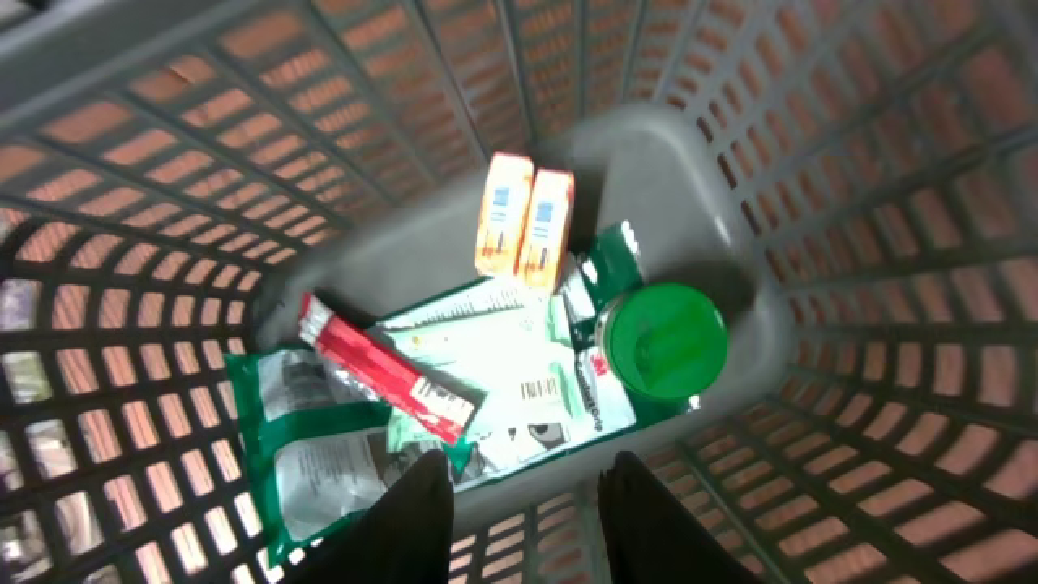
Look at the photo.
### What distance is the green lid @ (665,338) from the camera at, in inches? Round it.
11

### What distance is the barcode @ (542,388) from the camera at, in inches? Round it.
14

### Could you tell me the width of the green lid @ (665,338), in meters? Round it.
0.07

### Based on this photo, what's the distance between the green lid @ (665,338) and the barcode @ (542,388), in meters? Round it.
0.09

